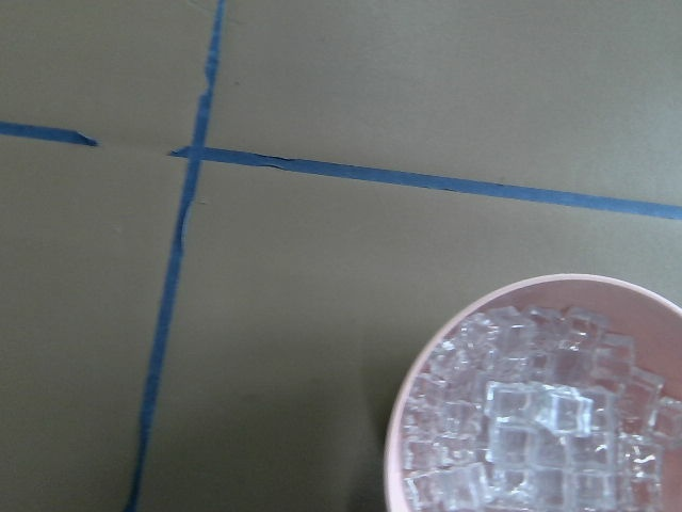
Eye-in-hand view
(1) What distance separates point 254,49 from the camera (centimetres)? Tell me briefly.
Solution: Looks like 38.3 cm.
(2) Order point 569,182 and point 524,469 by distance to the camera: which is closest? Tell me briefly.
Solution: point 524,469
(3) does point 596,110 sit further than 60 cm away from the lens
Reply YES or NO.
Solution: NO
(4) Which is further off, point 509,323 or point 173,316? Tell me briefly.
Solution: Point 173,316, I'd say.
